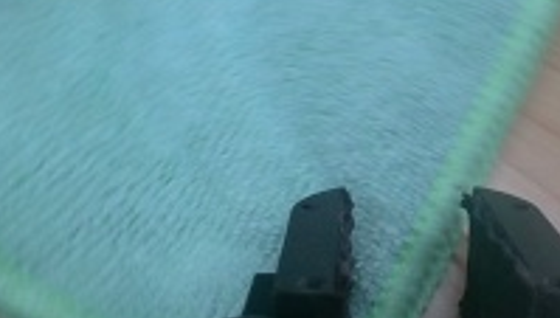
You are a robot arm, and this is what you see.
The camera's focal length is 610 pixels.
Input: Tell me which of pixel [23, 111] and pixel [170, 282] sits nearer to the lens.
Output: Pixel [170, 282]
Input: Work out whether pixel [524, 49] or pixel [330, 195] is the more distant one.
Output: Pixel [524, 49]
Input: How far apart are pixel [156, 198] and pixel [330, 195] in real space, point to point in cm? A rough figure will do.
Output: 3 cm
